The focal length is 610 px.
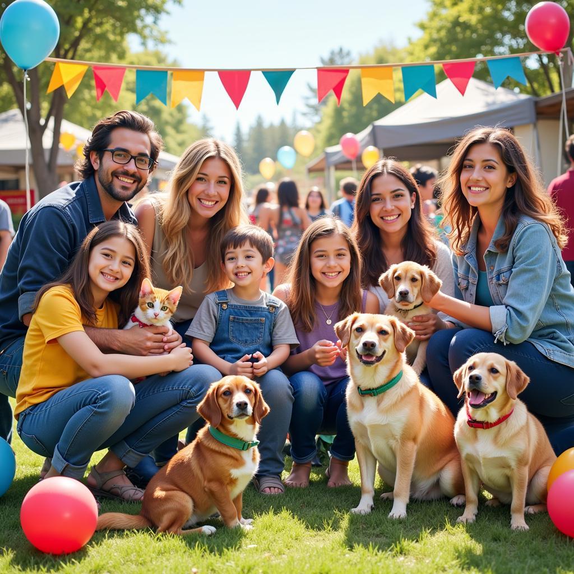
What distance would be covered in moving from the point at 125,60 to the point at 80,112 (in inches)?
198

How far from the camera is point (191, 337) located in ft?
14.3

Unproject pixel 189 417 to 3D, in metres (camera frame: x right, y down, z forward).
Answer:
(-0.62, 0.83, 3.88)

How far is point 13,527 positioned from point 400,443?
2246 mm

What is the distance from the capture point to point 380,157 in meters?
15.4

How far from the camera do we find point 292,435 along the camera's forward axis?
4.39 meters

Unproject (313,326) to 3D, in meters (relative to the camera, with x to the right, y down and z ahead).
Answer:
(0.20, 0.30, 4.62)

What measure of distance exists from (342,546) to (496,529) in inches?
33.1

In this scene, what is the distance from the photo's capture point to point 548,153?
1316 centimetres

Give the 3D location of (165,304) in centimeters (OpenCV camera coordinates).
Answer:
(-81, 12, 411)

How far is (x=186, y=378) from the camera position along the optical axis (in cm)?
384

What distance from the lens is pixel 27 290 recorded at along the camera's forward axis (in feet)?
12.3

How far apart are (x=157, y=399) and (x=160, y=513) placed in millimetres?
764

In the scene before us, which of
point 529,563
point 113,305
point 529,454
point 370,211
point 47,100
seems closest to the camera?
point 529,563

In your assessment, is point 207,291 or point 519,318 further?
point 207,291

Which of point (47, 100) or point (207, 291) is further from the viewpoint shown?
point (47, 100)

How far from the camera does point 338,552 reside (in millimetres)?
3000

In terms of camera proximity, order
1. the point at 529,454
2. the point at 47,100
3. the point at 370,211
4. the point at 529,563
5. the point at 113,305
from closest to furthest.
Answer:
the point at 529,563 → the point at 529,454 → the point at 113,305 → the point at 370,211 → the point at 47,100

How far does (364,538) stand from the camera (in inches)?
126

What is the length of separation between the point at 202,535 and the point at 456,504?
1550 millimetres

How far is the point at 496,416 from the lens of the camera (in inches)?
134

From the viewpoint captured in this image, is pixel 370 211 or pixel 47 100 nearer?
pixel 370 211

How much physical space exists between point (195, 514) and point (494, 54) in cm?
2145
